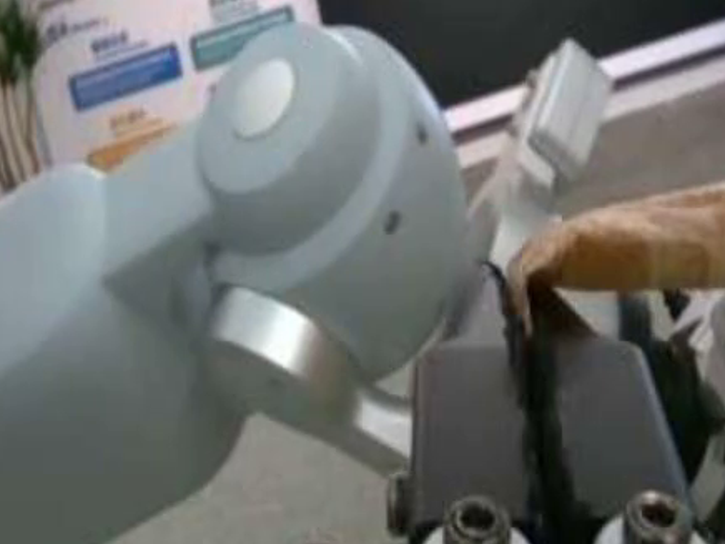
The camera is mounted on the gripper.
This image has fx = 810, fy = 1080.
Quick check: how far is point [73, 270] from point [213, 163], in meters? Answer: 0.050
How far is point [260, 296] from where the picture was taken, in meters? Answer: 0.243
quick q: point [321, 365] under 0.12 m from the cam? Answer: No
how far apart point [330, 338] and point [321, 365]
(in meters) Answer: 0.007
